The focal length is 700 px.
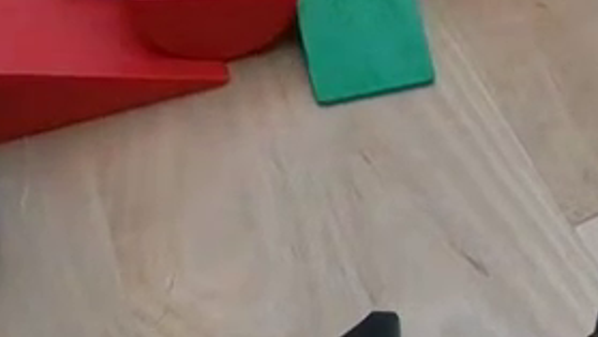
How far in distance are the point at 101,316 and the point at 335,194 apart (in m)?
0.055

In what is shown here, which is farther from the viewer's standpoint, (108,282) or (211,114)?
(211,114)

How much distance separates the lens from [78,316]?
15.3 cm

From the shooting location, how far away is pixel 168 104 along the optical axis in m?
0.181

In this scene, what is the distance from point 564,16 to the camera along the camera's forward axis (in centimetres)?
18.0

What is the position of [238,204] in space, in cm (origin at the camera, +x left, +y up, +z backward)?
(1.3, -0.8, -16.2)

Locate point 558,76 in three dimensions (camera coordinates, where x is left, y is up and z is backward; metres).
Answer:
(-0.065, 0.024, -0.170)

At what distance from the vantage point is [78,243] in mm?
162

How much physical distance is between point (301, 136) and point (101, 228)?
4.9 centimetres

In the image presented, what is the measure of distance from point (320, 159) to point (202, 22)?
4.2 centimetres

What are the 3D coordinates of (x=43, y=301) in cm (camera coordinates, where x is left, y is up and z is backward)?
(5.2, -2.8, -15.6)

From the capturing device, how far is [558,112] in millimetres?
163

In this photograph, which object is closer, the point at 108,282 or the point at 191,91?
the point at 108,282

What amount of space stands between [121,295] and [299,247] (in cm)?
3.8

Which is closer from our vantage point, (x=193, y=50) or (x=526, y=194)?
(x=526, y=194)

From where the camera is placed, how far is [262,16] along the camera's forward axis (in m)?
0.175

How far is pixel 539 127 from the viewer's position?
6.37 inches

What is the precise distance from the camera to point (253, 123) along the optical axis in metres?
0.174

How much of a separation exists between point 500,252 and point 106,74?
0.321 ft

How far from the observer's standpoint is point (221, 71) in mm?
180

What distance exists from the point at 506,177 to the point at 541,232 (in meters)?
0.016
